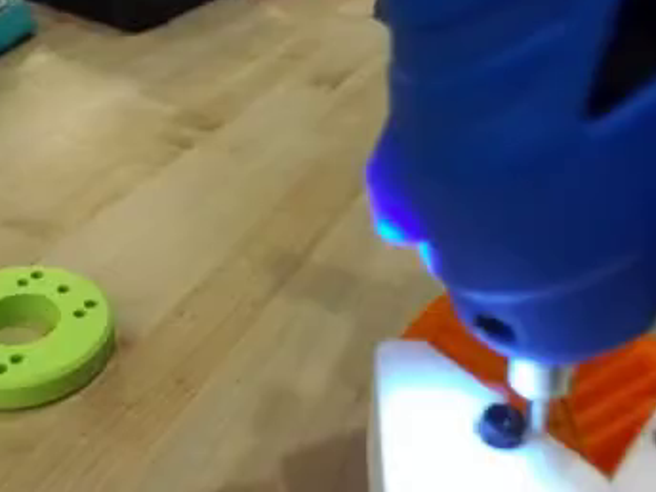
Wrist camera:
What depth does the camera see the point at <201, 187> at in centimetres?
50.7 cm

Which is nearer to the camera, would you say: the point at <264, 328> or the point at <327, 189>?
the point at <264, 328>

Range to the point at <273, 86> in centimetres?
66.2 cm

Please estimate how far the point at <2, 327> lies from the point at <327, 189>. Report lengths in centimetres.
24.9 cm

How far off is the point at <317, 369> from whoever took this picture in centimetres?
38.0 cm

